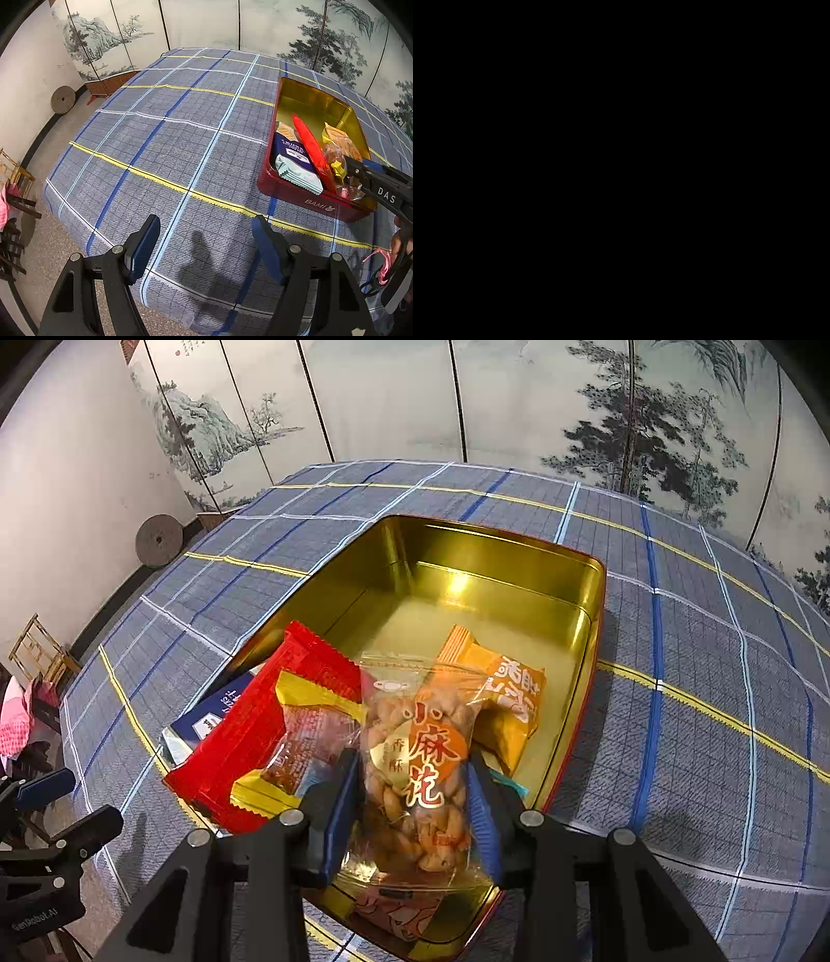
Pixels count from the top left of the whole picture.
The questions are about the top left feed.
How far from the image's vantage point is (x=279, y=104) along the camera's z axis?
0.882 ft

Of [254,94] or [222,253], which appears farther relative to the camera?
[254,94]

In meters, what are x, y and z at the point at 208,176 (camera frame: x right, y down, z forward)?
(0.004, 0.001, 0.204)

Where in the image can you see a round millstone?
[62, 99]

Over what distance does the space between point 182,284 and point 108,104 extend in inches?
16.42

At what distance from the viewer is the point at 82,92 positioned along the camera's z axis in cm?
182.8

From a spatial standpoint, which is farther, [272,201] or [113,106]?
[113,106]

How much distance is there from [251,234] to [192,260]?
0.071m

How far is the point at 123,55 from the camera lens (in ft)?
3.249

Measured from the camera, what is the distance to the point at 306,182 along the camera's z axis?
132mm

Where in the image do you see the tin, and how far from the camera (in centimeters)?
(310,199), 15.0 centimeters

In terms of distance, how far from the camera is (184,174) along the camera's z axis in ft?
0.683

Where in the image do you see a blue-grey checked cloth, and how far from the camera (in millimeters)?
(168, 134), 244 millimeters

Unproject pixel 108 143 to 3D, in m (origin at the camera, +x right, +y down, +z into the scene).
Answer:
(-0.183, -0.059, 0.252)

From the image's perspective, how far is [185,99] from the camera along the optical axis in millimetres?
292

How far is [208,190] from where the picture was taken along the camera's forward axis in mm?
194

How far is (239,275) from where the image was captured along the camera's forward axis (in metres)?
0.143

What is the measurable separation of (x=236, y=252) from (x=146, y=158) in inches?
7.00

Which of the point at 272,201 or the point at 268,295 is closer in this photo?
the point at 268,295

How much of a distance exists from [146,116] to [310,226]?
323mm
